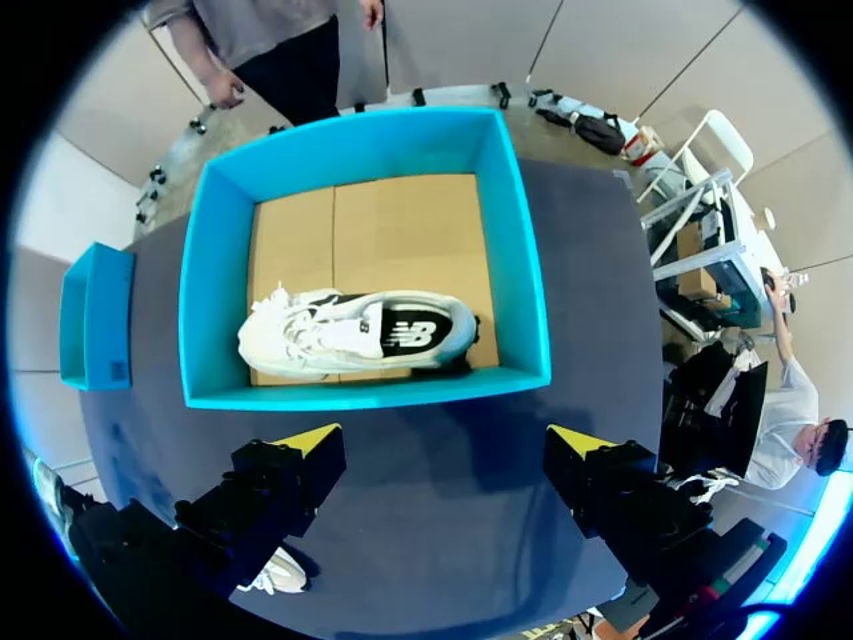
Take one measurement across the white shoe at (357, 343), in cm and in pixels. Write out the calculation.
True span: about 7.4 cm
Edge pixels: (357, 372), (359, 294)
Apparent span = sqrt((359 - 357)^2 + (372 - 294)^2) = 78 px
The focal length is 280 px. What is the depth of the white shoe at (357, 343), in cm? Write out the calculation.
Depth = focal length * true span / apparent span = 280 * 7.4 / 78 = 26.6 cm
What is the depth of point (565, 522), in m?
0.356
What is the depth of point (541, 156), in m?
1.264
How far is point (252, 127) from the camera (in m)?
0.970
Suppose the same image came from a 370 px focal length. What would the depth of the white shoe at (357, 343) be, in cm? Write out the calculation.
Depth = focal length * true span / apparent span = 370 * 7.4 / 78 = 35.1 cm
